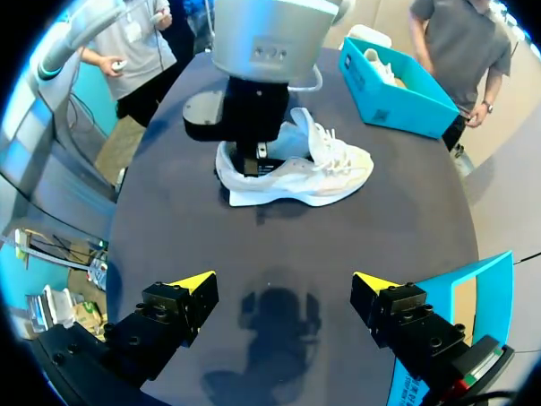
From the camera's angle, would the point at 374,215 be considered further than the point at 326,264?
Yes

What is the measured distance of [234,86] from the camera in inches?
5.97

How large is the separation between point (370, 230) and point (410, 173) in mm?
203

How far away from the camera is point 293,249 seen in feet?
1.036

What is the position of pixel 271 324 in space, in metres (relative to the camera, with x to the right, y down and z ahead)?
(-0.001, 0.202, 0.267)

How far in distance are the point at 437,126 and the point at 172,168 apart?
2.441ft

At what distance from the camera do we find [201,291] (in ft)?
0.298

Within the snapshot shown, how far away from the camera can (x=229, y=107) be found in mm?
166

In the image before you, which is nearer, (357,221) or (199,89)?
(357,221)

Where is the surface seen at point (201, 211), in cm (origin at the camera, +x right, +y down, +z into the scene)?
(-13.4, 1.7, 35.2)

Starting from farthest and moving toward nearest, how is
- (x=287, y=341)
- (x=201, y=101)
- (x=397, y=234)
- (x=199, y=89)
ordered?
1. (x=199, y=89)
2. (x=397, y=234)
3. (x=287, y=341)
4. (x=201, y=101)

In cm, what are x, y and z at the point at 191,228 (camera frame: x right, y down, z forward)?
(-15.3, 4.9, 33.9)

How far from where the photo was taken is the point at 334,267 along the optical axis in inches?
11.75

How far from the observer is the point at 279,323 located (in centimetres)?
26.7

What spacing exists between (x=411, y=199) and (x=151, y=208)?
58.1 centimetres

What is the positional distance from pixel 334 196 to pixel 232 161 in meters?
0.183

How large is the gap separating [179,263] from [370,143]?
49.5 centimetres

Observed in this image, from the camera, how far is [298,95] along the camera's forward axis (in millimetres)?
477

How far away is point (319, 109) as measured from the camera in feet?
1.475

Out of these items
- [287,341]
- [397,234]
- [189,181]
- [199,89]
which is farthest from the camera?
[199,89]

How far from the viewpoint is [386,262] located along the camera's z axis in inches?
11.52

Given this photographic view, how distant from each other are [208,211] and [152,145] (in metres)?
0.287

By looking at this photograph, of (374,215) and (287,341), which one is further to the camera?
(374,215)
